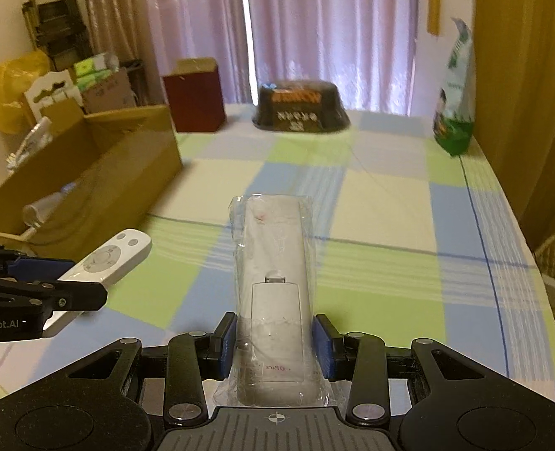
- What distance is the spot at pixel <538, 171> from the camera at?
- 65.3 cm, roughly.
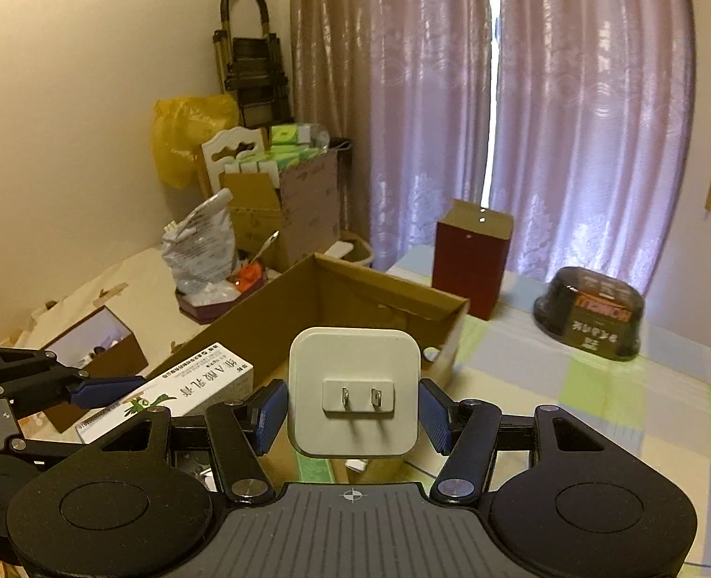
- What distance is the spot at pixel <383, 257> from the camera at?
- 189.1 cm, roughly.
